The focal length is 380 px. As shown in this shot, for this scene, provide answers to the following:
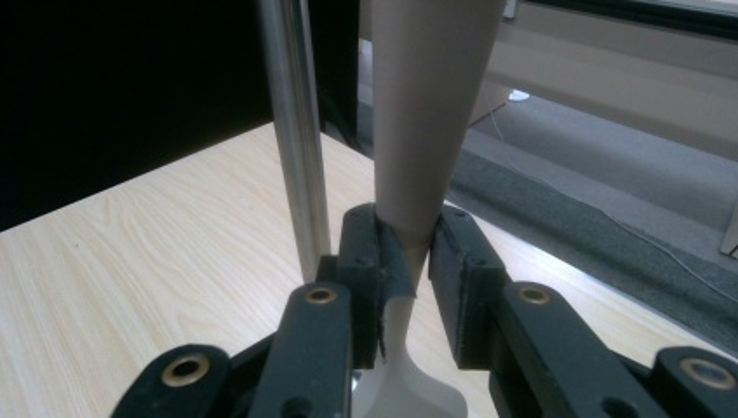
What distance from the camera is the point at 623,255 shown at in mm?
1488

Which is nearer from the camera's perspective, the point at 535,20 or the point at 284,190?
the point at 284,190

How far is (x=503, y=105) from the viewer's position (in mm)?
2419

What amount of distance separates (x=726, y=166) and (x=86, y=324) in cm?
268.8

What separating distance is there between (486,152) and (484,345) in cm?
205.6

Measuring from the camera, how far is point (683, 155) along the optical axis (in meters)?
2.025

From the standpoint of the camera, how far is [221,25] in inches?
35.78

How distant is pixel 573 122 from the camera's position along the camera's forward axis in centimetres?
227.6

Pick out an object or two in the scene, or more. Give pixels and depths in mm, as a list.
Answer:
- spatula (427, 105): 68 mm

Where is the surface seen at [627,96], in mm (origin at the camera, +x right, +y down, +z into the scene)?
(1003, -433, 1453)

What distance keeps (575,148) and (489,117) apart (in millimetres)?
513

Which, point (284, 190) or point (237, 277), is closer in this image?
point (237, 277)

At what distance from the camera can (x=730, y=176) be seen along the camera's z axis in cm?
188.9

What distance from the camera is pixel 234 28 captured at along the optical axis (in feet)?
3.069

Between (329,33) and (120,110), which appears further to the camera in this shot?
(329,33)

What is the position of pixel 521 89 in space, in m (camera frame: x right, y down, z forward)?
(0.702, -0.546, 1.731)

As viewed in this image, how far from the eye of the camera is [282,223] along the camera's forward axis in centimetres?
51.2

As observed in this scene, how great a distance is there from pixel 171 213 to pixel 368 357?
0.521m
